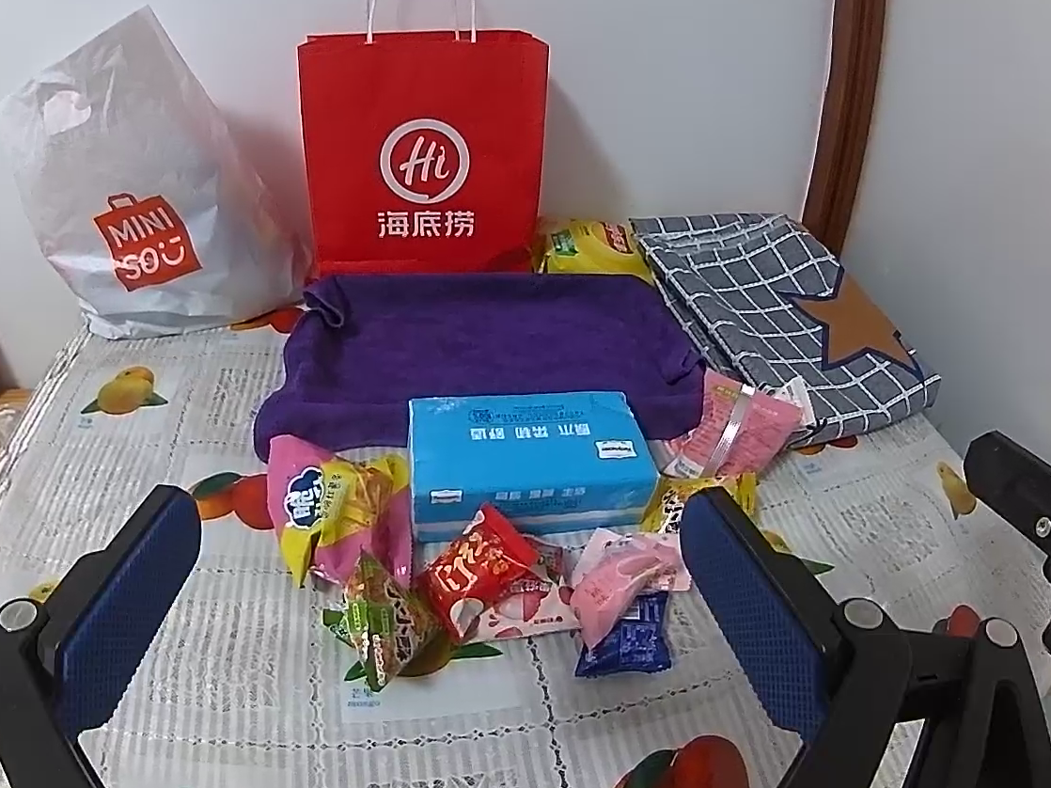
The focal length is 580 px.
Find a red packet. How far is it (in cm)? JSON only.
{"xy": [491, 553], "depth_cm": 29.7}
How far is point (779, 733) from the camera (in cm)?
22.3
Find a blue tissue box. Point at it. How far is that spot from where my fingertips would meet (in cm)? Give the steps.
Where the fingertips would meet: at (439, 476), depth: about 13.1 cm
Blue tissue box: at (554, 460), depth: about 34.3 cm
Forward = object depth - fingertip depth = 34.3 - 13.1 = 21.2 cm
Right of the fingertips: about 7.0 cm
Down from the fingertips: about 4.7 cm
Distance = sqrt(forward^2 + right^2 + down^2) = sqrt(21.2^2 + 7.0^2 + 4.7^2) = 22.8 cm
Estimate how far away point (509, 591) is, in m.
0.307
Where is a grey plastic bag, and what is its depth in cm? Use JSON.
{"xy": [147, 210], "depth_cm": 47.1}
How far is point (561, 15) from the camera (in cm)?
57.2
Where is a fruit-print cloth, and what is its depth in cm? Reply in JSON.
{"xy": [470, 778], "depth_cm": 22.5}
